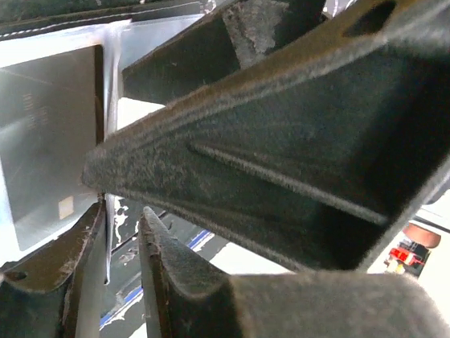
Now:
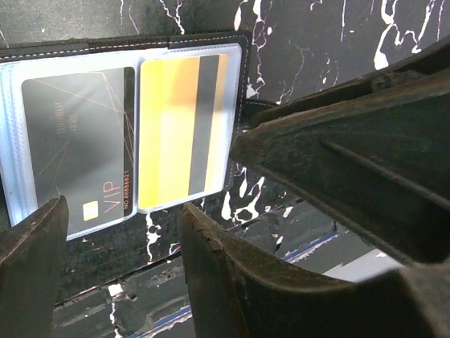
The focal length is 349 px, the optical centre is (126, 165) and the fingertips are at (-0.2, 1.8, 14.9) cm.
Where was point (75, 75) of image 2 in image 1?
[41, 59]
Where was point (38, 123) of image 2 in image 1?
[5, 121]
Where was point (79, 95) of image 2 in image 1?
[48, 82]
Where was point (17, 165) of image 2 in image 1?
out of view
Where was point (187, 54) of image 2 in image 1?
[150, 25]
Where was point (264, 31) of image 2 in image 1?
out of view
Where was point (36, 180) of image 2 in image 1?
[8, 187]
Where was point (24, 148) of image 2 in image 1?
out of view
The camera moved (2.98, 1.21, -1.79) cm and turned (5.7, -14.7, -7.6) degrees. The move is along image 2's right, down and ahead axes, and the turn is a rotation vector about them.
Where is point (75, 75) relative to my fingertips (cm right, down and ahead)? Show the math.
In image 1: (41, 59)
Lens distortion: small
With the camera's turn undone = (41, 59) rotated by (-5.7, 14.7, 7.6) degrees = (145, 94)
Shift in x = 145 − 75 = 70 px
Pixels from centre = 145 − 126 = 19 px
Depth = (focal length × move right − pixels from centre × move ahead) ÷ shift = (349 × 2.98 − 19 × (-1.79)) ÷ 70 = (1040.02 − (-34.01)) ÷ 70 = 1074.03 ÷ 70 = 15.3 cm
Right of the camera = (x − centre x) × depth ÷ focal length = (75 − 126) × 15.3 ÷ 349 = -2.2 cm
Down from the camera = (y − centre y) × depth ÷ focal length = (75 − 165) × 15.3 ÷ 349 = -3.9 cm
Offset = (right, down, depth) − fingertips = (-2.2, -3.9, 15.3) − (-0.2, 1.8, 14.9) = (-2.0, -5.7, 0.4) cm
If I closed now, would that point be between the fingertips? no
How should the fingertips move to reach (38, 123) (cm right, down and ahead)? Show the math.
In image 1: (5, 121)
Lens distortion: small
With the camera's turn undone = (5, 121) rotated by (-5.7, 14.7, 7.6) degrees = (104, 148)
Shift in x = 104 − 38 = 66 px
Pixels from centre = 104 − 126 = -22 px
Depth = (focal length × move right − pixels from centre × move ahead) ÷ shift = (349 × 2.98 − (-22) × (-1.79)) ÷ 66 = (1040.02 − 39.38) ÷ 66 = 1000.64 ÷ 66 = 15.2 cm
Right of the camera = (x − centre x) × depth ÷ focal length = (38 − 126) × 15.2 ÷ 349 = -3.8 cm
Down from the camera = (y − centre y) × depth ÷ focal length = (123 − 165) × 15.2 ÷ 349 = -1.8 cm
Offset = (right, down, depth) − fingertips = (-3.8, -1.8, 15.2) − (-0.2, 1.8, 14.9) = (-3.6, -3.6, 0.3) cm
If I closed now, would that point be between the fingertips? no
